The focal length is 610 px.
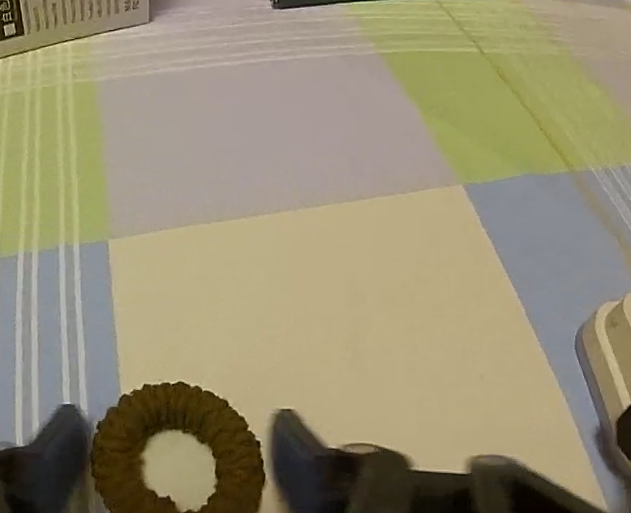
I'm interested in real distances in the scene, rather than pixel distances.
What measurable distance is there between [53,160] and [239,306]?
3.87 inches

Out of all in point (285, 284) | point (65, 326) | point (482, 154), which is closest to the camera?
point (65, 326)

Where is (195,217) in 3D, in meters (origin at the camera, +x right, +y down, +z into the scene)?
(-0.043, -0.014, 0.215)

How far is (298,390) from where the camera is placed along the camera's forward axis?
18.1 cm

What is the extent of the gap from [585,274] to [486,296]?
2.13 inches

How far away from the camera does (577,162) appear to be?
0.282 metres

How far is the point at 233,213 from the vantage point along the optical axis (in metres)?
0.220

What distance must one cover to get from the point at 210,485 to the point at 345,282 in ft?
0.278

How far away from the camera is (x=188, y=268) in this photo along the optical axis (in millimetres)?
201

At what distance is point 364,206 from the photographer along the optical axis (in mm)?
234

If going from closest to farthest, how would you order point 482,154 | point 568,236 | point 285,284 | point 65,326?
point 65,326 < point 285,284 < point 568,236 < point 482,154

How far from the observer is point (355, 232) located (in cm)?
22.5

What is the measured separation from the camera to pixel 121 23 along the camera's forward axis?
281 millimetres

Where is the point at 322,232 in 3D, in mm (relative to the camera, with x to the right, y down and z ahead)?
(3, -9, 222)

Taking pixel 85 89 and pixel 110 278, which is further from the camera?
pixel 85 89

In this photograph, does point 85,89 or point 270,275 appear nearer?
point 270,275

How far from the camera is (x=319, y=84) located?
0.279 metres

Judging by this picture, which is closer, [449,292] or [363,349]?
[363,349]

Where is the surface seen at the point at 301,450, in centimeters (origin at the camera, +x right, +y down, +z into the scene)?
(-0.2, 4.2, 12.8)

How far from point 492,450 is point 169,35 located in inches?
9.45

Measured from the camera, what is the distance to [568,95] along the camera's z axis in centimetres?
32.2

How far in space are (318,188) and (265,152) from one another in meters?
0.028

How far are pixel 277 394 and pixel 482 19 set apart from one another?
0.289 metres
